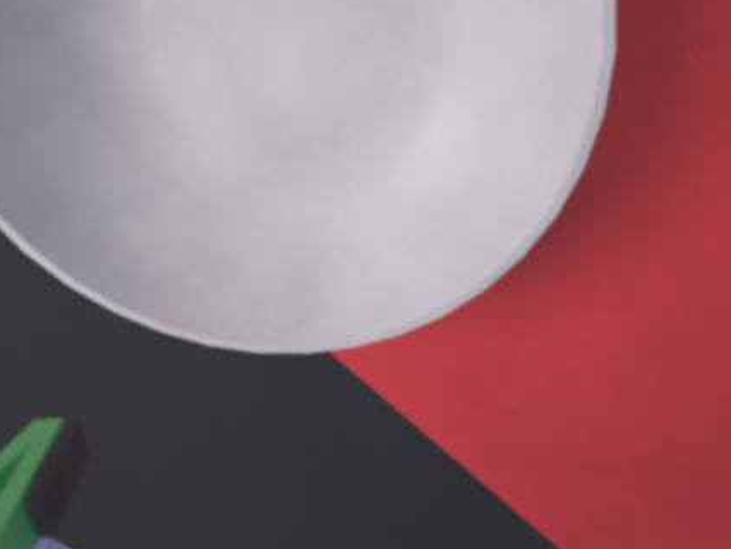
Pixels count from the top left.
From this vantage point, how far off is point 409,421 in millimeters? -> 305 mm
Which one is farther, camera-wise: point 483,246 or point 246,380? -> Point 246,380
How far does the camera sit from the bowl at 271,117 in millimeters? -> 219 mm
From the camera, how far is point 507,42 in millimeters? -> 189 mm
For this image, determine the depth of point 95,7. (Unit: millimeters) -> 200 mm
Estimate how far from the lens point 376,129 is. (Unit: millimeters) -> 219 mm
